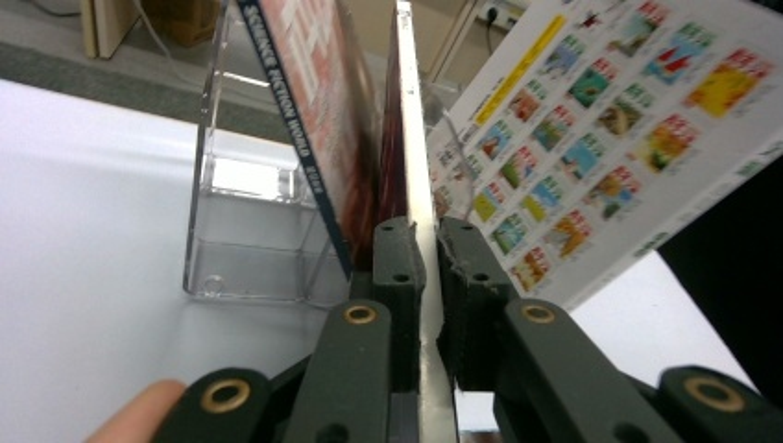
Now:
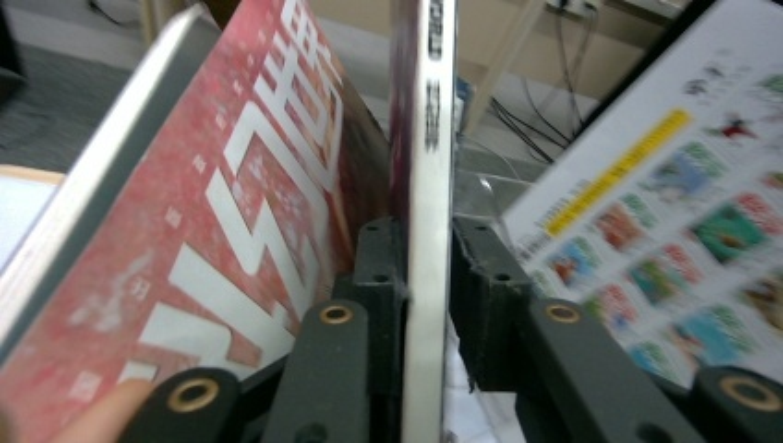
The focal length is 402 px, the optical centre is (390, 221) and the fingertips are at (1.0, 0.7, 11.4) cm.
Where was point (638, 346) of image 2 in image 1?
[540, 182]
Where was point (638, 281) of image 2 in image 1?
[539, 138]
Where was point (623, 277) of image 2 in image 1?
[529, 139]
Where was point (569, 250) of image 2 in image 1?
[493, 132]
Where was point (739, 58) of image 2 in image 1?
out of view
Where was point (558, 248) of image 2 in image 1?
[485, 133]
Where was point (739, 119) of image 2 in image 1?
[593, 13]
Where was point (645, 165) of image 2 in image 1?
[540, 57]
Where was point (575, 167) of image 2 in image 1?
[495, 69]
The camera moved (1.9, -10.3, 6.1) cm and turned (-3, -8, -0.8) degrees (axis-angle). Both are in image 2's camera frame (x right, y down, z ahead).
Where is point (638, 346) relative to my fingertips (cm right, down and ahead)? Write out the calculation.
In image 1: (540, 182)
Lens distortion: small
With the camera's turn undone = (540, 182) rotated by (3, 8, 0.8) degrees = (610, 160)
Disparity in y = 160 - 346 = -186 px
Pixels from centre = 160 - 221 = -61 px
Depth = (focal length · move down - pixels from centre · move ahead) / disparity = (402 · (-10.3) - (-61) · 6.1) / (-186) = (-4140.6 - (-372.1)) / (-186) = -3768.5 / (-186) = 20.3 cm
Right of the camera = (x - centre x) · depth / focal length = (638 - 390) · 20.3 / 402 = 12.5 cm
Down from the camera = (y - centre y) · depth / focal length = (346 - 221) · 20.3 / 402 = 6.3 cm
Offset = (right, down, depth) - fingertips = (12.5, 6.3, 20.3) - (1.0, 0.7, 11.4) = (11.5, 5.6, 8.9) cm
If I closed now, would that point be between the fingertips? no
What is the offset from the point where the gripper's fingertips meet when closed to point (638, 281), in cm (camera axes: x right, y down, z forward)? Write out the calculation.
In image 1: (539, 138)
Lens distortion: small
With the camera's turn undone = (539, 138) rotated by (3, 8, 0.8) degrees = (611, 112)
Disparity in y = 112 - 281 = -169 px
Pixels from centre = 112 - 221 = -109 px
Depth = (focal length · move down - pixels from centre · move ahead) / disparity = (402 · (-10.3) - (-109) · 6.1) / (-169) = (-4140.6 - (-664.9)) / (-169) = -3475.7 / (-169) = 20.6 cm
Right of the camera = (x - centre x) · depth / focal length = (638 - 390) · 20.6 / 402 = 12.7 cm
Down from the camera = (y - centre y) · depth / focal length = (281 - 221) · 20.6 / 402 = 3.1 cm
Offset = (right, down, depth) - fingertips = (12.7, 3.1, 20.6) - (1.0, 0.7, 11.4) = (11.7, 2.4, 9.2) cm
If I closed now, would that point be between the fingertips? no
